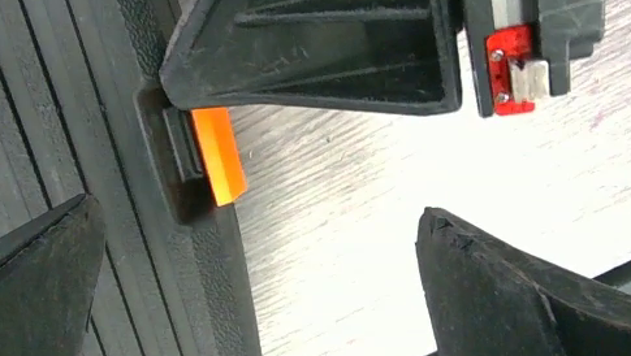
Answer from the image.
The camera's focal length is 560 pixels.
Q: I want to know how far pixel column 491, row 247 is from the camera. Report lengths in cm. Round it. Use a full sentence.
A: Pixel column 491, row 247 has a depth from the camera of 11 centimeters.
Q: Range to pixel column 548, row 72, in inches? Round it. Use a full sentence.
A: The range from the camera to pixel column 548, row 72 is 4 inches.
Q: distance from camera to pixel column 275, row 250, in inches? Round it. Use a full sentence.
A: From where the picture was taken, pixel column 275, row 250 is about 10 inches away.
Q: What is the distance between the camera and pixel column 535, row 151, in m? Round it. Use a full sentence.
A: Relative to the camera, pixel column 535, row 151 sits at a depth of 0.25 meters.
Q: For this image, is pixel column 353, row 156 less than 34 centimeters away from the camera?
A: yes
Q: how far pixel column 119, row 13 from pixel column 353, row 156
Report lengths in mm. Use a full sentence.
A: The actual distance between pixel column 119, row 13 and pixel column 353, row 156 is close to 120 millimeters.
